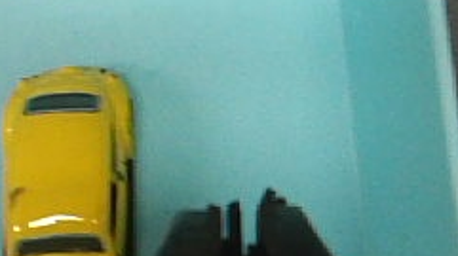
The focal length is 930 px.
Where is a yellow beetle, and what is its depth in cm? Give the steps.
Location: (69, 116)
Endpoints: (5, 212), (132, 217)
Size in the image = sqrt((132 - 5)**2 + (217 - 212)**2) = 127 px
Physical size ~ 4.4 cm
Distance from the camera = focal length * physical size / size in the image = 930 * 4.4 / 127 = 32.2 cm
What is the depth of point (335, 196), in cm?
35.4
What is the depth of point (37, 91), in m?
0.33
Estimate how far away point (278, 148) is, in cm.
35.8
